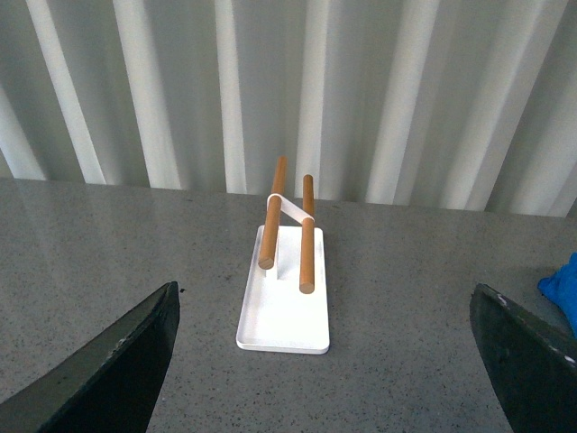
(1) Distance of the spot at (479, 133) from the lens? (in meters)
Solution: 0.635
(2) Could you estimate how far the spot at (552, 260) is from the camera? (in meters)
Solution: 0.589
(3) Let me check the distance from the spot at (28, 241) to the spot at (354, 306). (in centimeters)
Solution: 51.9
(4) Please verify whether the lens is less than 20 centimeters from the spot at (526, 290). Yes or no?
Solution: no
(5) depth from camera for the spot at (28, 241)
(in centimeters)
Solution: 57.1
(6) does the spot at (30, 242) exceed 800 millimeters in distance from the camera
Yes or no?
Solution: no
